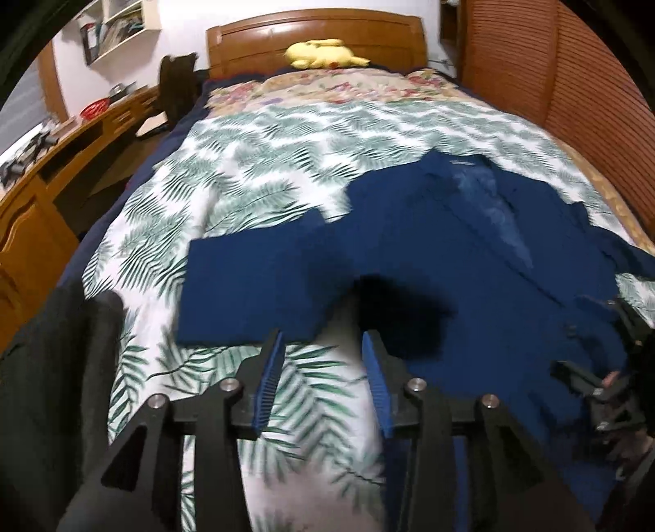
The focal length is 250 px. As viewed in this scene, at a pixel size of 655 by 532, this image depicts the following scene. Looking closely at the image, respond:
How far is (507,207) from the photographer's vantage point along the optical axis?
1.003ft

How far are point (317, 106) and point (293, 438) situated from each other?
845 millimetres

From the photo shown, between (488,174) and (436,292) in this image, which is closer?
(436,292)

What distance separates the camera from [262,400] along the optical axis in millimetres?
71

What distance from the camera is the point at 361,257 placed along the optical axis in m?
0.24

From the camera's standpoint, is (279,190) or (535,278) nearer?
(535,278)

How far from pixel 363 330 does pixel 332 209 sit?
0.17 meters

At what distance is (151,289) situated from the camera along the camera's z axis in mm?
233

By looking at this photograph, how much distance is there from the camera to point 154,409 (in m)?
0.06

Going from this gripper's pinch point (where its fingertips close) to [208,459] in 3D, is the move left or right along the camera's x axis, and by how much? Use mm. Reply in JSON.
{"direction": "left", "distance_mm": 28}

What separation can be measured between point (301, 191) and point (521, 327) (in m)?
0.32

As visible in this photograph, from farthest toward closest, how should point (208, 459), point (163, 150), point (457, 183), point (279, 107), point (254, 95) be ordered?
point (254, 95)
point (279, 107)
point (163, 150)
point (457, 183)
point (208, 459)

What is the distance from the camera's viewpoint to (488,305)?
0.19 m

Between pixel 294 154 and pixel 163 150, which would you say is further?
pixel 163 150

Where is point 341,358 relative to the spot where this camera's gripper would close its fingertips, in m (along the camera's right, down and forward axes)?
(0.013, 0.035, 0.061)

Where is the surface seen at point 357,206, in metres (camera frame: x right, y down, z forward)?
(0.039, -0.079, 0.298)

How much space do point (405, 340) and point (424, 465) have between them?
0.510 feet

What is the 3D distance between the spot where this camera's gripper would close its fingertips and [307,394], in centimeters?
7.8

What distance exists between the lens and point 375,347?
0.10 m

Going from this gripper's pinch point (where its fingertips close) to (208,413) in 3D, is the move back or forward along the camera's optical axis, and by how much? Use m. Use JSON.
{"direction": "back", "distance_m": 0.071}

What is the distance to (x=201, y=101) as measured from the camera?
3.107ft

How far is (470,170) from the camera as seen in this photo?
36.9 cm

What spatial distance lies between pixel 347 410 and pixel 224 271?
18.1 cm

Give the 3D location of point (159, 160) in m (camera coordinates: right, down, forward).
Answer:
(-0.459, -0.308, 0.532)

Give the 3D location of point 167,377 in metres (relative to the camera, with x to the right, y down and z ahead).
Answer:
(-0.144, 0.096, 0.180)

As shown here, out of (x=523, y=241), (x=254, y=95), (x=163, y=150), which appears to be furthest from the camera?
(x=254, y=95)

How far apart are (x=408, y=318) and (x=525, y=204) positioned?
32.7 cm
